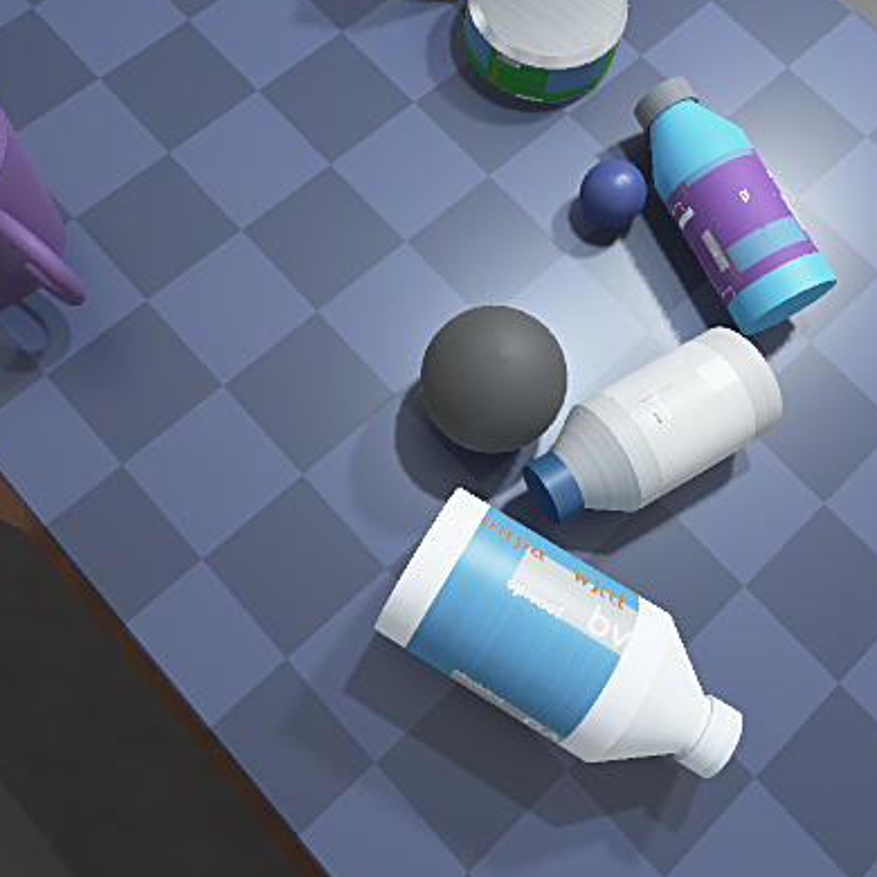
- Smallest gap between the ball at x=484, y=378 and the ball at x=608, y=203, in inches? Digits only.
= 3
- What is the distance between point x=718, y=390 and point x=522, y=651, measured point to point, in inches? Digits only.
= 6
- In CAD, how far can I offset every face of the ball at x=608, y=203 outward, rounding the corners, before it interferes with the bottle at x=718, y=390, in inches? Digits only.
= 3
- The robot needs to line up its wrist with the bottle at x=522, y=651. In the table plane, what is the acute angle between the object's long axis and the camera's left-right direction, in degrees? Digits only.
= 31
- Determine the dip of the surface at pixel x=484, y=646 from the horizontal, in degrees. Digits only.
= 35
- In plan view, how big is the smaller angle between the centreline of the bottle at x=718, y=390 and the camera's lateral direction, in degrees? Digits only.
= 30
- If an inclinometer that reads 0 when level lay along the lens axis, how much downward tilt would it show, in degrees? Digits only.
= 74
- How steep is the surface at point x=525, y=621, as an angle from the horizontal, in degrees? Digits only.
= 7
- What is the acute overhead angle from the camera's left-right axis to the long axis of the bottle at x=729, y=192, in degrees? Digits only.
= 65
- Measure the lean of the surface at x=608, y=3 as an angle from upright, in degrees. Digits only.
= 90
